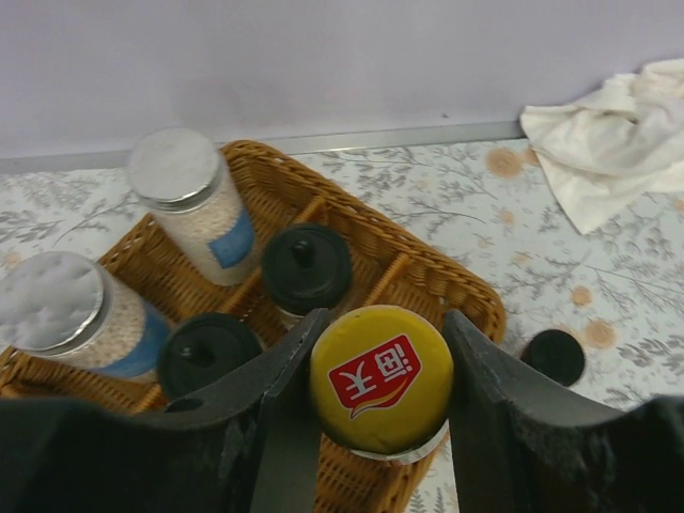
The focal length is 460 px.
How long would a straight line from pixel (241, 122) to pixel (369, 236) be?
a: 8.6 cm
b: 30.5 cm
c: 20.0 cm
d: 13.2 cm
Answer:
c
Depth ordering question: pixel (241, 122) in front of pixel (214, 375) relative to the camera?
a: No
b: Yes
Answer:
a
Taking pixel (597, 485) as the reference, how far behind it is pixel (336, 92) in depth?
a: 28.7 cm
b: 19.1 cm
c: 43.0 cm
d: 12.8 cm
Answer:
c
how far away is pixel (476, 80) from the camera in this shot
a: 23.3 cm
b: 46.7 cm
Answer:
b
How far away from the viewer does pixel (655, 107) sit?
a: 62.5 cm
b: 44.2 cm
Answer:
b
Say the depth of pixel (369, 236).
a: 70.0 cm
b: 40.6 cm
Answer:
b
